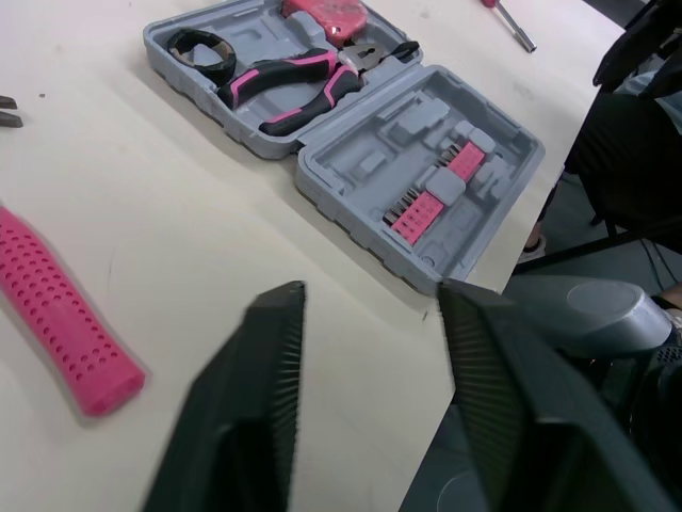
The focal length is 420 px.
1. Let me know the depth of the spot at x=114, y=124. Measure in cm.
Around 23.1 cm.
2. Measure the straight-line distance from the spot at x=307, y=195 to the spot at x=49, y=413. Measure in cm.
Around 15.5 cm.
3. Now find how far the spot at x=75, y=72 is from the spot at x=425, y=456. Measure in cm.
Around 28.5 cm.
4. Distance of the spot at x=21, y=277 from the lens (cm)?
Around 16.6 cm.
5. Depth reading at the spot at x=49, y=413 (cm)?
Around 15.7 cm.
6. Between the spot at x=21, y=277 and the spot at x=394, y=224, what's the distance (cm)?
Around 17.5 cm.
